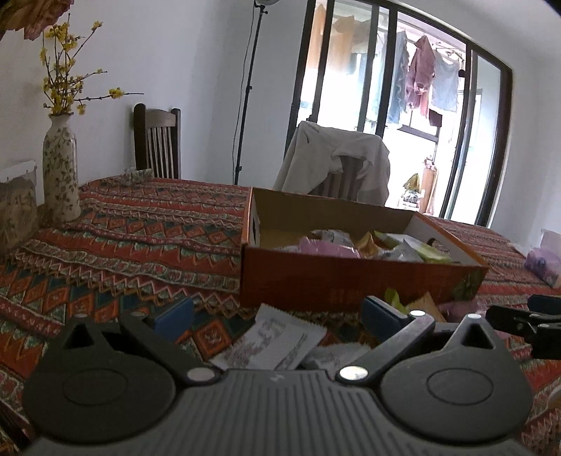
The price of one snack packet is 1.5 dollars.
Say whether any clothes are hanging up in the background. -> Yes, beyond the glass.
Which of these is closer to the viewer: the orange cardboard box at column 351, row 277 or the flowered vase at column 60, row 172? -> orange cardboard box
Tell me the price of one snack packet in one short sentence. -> One snack packet costs 1.5 dollars.
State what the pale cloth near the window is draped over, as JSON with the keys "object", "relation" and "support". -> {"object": "pale cloth", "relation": "on", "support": "chair"}
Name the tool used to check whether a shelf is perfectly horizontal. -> A spirit level
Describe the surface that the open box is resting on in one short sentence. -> It is resting on a table covered with a dark red patterned cloth.
